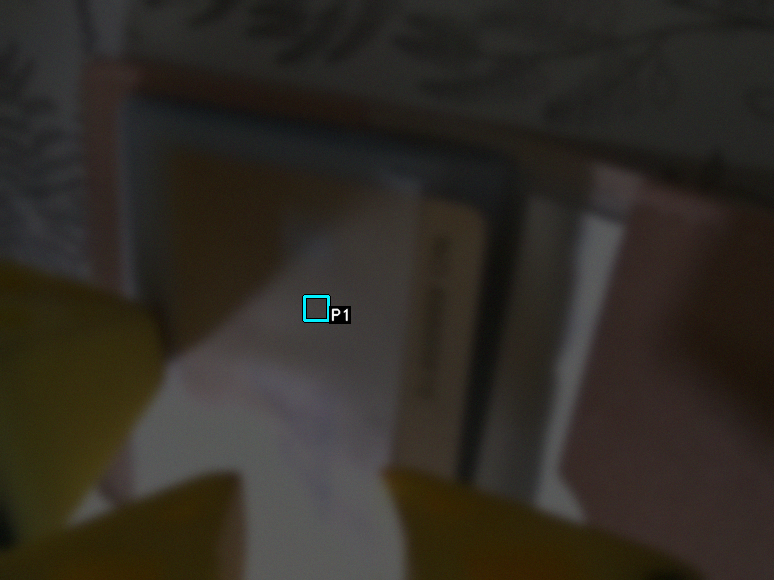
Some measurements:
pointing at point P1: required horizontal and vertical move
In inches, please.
Right 0.0in and up 0.6in
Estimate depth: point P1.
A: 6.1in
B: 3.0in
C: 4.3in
C
